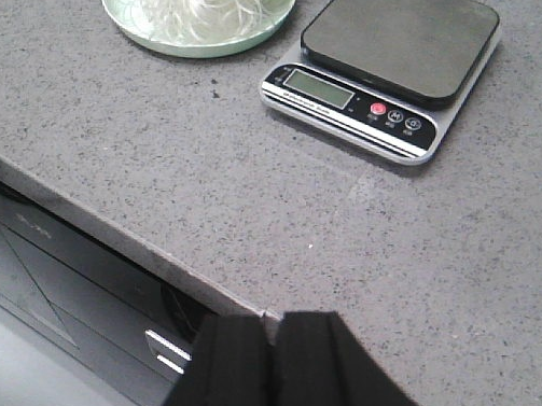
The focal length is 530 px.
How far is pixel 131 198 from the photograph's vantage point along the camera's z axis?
1.254 feet

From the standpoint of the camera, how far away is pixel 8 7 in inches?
20.11

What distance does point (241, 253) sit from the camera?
1.178ft

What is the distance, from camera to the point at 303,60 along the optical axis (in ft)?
1.468

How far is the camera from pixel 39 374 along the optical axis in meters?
1.072

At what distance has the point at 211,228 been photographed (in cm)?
37.0

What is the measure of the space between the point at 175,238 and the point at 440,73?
0.243m

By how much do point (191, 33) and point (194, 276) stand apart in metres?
0.222

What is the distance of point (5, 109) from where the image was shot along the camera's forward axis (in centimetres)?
43.0

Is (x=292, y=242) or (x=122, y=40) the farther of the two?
(x=122, y=40)

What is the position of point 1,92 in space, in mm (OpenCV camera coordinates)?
(-224, -92, 442)

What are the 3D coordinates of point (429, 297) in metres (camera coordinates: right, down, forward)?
(0.102, 0.061, 0.346)

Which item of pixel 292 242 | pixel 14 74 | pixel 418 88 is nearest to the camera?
pixel 292 242

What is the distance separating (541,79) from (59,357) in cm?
101.0

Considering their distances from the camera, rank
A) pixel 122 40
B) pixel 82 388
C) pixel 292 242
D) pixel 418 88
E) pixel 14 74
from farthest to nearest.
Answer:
pixel 82 388 > pixel 122 40 > pixel 14 74 > pixel 418 88 > pixel 292 242

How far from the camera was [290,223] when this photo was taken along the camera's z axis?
1.233 feet

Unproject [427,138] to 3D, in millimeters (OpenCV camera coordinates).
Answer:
(117, -48, 401)

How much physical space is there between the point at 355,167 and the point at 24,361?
0.956 metres

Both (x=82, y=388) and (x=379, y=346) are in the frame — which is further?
(x=82, y=388)

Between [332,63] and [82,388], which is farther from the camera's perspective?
[82,388]

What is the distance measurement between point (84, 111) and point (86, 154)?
0.157 feet

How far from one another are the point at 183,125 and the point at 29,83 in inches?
5.53

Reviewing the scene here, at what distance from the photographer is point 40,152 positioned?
0.404m
